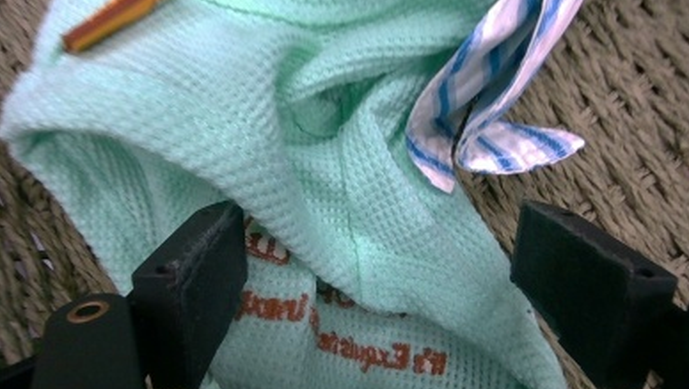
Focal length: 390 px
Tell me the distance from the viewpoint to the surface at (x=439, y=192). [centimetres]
9.8 cm.

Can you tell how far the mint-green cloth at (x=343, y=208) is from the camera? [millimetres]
98 mm.

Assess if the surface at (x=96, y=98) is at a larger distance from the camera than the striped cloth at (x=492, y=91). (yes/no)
No.

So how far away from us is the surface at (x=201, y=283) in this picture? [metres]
0.071 m.

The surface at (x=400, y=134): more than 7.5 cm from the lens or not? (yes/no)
Yes.

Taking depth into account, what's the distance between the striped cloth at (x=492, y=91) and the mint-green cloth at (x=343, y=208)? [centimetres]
5.0 cm.

